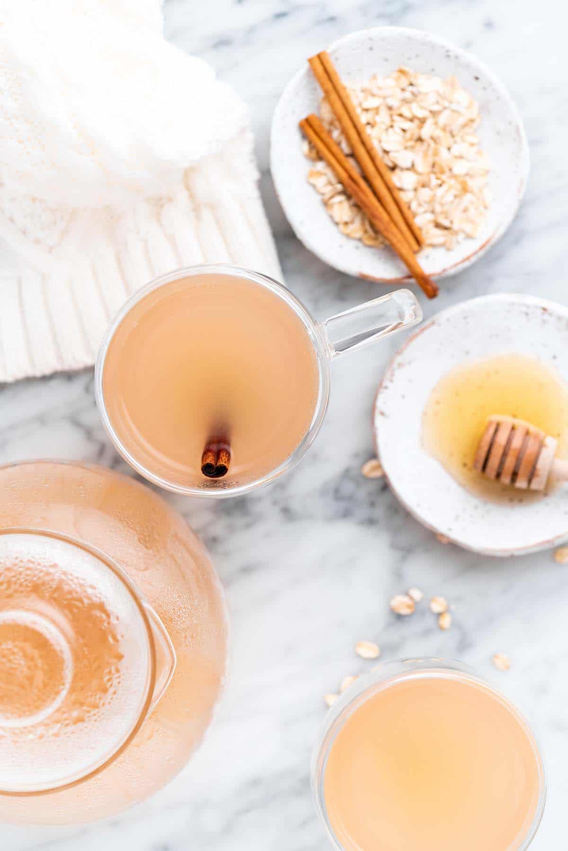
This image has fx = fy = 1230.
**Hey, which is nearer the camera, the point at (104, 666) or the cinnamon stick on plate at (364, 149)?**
Between the point at (104, 666) and the cinnamon stick on plate at (364, 149), the one more in the foreground is the point at (104, 666).

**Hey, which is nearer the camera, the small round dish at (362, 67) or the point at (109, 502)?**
Between the small round dish at (362, 67) and the point at (109, 502), the one more in the foreground is the point at (109, 502).

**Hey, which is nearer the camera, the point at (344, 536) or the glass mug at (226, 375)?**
Between the point at (344, 536) and the glass mug at (226, 375), the one more in the foreground is the glass mug at (226, 375).

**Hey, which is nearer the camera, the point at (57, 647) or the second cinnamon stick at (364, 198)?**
Between the point at (57, 647) and the second cinnamon stick at (364, 198), the one more in the foreground is the point at (57, 647).

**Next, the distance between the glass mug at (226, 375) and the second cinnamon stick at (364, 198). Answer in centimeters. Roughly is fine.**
Measured point to point, the glass mug at (226, 375) and the second cinnamon stick at (364, 198) are 10 cm apart.

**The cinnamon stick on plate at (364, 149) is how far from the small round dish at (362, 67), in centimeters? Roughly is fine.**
Measured in 3D, the distance from the small round dish at (362, 67) to the cinnamon stick on plate at (364, 149) is 3 cm.

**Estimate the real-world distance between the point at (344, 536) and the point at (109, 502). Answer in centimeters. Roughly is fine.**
The real-world distance between the point at (344, 536) and the point at (109, 502) is approximately 12 cm.

